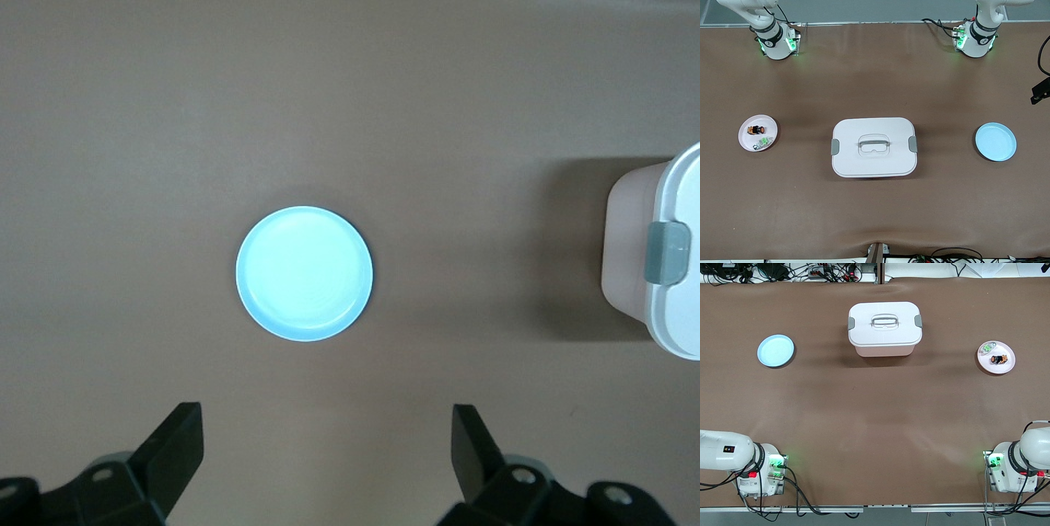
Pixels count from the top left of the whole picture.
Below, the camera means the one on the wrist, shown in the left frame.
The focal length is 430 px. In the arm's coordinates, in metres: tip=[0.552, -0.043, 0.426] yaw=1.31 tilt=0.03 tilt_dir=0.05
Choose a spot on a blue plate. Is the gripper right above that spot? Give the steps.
Blue plate: at (304, 273)
Spot straight below the gripper: (343, 277)
Offset right in the image: about -0.054 m
Offset up in the image: about 0.007 m
Image right, in the arm's axes = (cos(yaw), sin(yaw)) = (cos(1.31), sin(1.31)) = (0.258, 0.966)
Image up, in the arm's axes = (-sin(yaw), cos(yaw)) = (-0.966, 0.258)
Move = offset right * image right + offset up * image up = -0.054 * (0.258, 0.966) + 0.007 * (-0.966, 0.258) = (-0.021, -0.050) m
Goal = tip + move = (0.552, -0.043) + (-0.021, -0.050) = (0.531, -0.093) m
Distance to move = sqrt((-0.021)^2 + (-0.050)^2) = 0.054 m
Lined up (within 0.02 m)? 0.054 >= 0.02, so no
